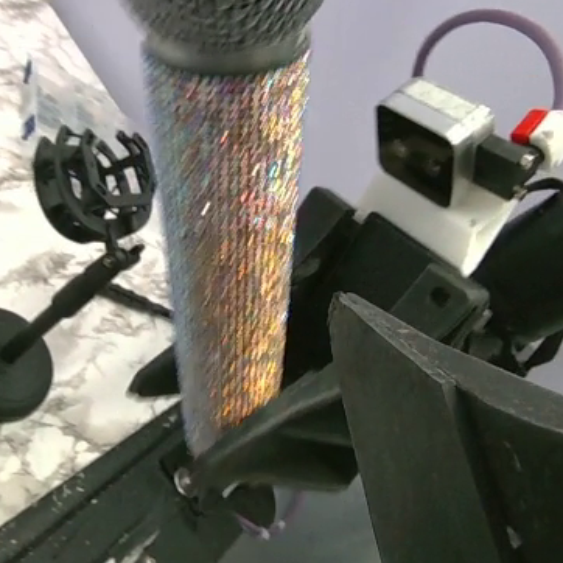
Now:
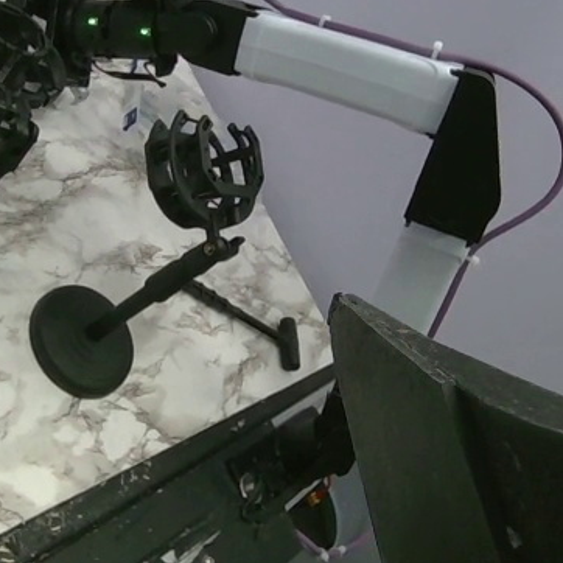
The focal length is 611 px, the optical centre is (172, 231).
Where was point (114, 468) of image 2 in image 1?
[44, 487]
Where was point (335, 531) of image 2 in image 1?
[273, 507]
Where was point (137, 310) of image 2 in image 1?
[49, 326]
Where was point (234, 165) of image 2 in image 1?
[127, 172]
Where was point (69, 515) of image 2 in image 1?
[2, 543]
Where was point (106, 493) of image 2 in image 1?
[39, 513]
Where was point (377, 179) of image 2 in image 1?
hidden
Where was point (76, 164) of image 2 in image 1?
out of view
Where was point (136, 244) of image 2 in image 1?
[47, 255]
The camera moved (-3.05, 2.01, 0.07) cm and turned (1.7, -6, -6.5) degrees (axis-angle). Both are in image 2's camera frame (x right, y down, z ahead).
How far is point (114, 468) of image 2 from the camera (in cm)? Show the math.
Match in image 1: (44, 487)
Lens distortion: small
With the camera's turn undone = (44, 487) rotated by (-1.7, 6, 6.5) degrees = (79, 491)
Parallax in x = 79 - 114 = -35 px
Pixels from centre = 79 - 172 = -93 px
Depth = (focal length · move right - pixels from centre · move ahead) / parallax = (611 · (-3.05) - (-93) · 0.07) / (-35) = (-1863.55 - (-6.51)) / (-35) = -1857.04 / (-35) = 53.1 cm
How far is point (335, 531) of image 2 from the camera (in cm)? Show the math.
Match in image 1: (273, 507)
Lens distortion: small
With the camera's turn undone = (273, 507) rotated by (-1.7, 6, 6.5) degrees = (308, 549)
Parallax in x = 308 - 335 = -27 px
Pixels from centre = 308 - 172 = 136 px
Depth = (focal length · move right - pixels from centre · move ahead) / parallax = (611 · (-3.05) - 136 · 0.07) / (-27) = (-1863.55 - 9.52) / (-27) = -1873.07 / (-27) = 69.4 cm
